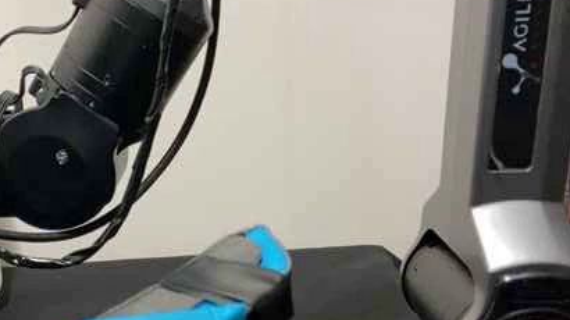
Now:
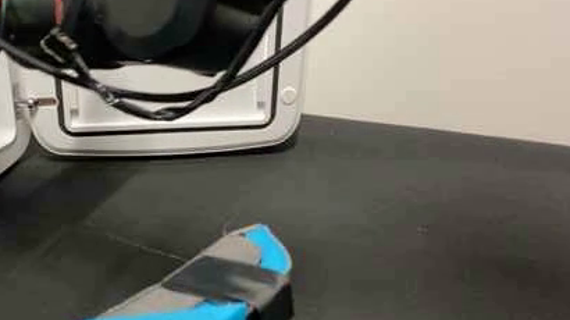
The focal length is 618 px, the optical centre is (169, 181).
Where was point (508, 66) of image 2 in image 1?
[175, 197]
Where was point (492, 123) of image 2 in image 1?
[177, 244]
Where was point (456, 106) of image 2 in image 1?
[146, 236]
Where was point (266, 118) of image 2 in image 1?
out of view
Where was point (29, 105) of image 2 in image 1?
out of view
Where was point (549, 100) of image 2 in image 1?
[213, 219]
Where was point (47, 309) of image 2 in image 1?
out of view
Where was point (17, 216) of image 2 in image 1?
out of view
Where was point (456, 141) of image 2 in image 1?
[149, 267]
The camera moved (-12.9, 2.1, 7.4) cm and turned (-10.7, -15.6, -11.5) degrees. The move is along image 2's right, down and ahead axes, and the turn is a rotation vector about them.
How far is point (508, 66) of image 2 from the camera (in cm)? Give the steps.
Match in image 1: (175, 197)
Lens distortion: too large to triangulate
Estimated depth ≈ 64.7 cm
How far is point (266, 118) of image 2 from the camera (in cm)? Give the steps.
Match in image 1: out of view, so can't triangulate
Estimated depth ≈ 61.4 cm
